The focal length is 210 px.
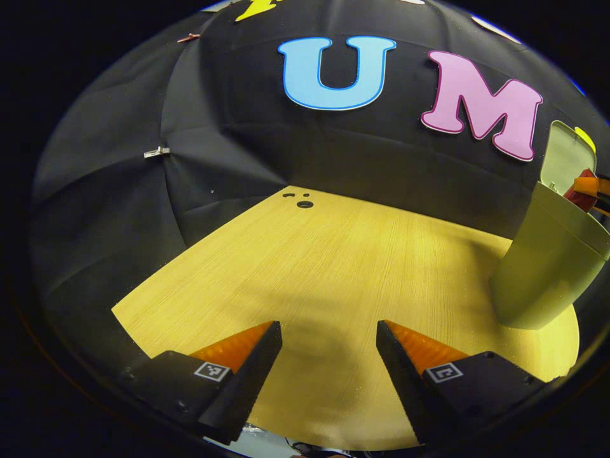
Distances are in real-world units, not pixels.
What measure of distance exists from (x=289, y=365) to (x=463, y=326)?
0.30m

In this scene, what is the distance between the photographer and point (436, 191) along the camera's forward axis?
509 millimetres

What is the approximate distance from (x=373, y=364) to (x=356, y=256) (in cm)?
26.3

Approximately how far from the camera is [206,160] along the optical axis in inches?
26.01

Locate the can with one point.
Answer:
(579, 197)

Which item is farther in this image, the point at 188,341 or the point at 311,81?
the point at 311,81

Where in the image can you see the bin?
(544, 264)

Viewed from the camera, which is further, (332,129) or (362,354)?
(332,129)

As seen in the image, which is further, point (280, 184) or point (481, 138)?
point (280, 184)

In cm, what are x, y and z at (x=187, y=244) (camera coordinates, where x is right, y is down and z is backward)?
(-50.0, 6.9, -75.6)

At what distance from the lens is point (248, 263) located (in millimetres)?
396

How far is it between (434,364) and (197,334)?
12.03 inches

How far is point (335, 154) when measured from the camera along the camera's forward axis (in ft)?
1.90

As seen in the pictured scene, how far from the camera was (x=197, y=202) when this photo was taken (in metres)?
0.72

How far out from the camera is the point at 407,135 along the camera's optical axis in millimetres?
443

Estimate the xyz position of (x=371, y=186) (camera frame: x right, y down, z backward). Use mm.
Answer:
(207, -155, -603)

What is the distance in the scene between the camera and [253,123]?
0.60 m

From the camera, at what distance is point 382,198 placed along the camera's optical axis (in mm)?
615

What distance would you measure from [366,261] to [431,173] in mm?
353

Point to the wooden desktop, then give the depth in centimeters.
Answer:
[325, 267], 39.4 centimeters
